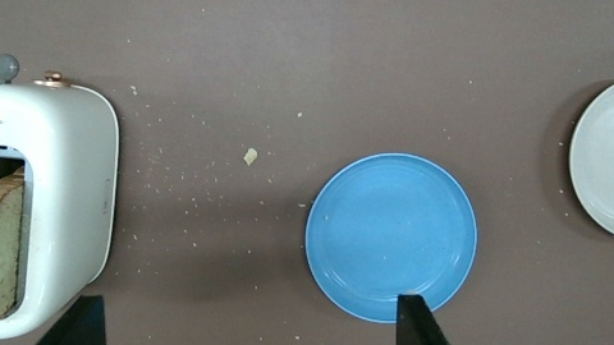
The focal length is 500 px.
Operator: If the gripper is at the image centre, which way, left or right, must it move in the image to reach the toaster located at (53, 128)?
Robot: left
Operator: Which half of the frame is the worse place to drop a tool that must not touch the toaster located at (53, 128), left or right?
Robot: left
